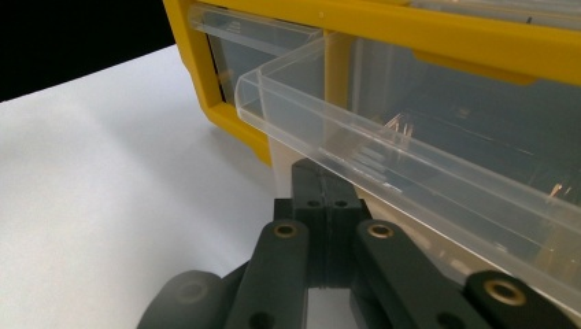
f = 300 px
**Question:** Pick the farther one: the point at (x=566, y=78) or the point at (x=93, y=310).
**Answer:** point at (x=93, y=310)

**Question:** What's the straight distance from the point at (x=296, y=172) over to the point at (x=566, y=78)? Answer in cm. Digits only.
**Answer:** 8.2

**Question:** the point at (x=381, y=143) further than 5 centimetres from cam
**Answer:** Yes

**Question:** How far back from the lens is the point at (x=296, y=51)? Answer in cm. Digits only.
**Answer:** 12.1

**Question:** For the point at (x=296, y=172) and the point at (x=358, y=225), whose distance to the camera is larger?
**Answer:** point at (x=296, y=172)

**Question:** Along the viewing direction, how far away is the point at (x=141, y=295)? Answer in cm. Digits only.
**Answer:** 15.9

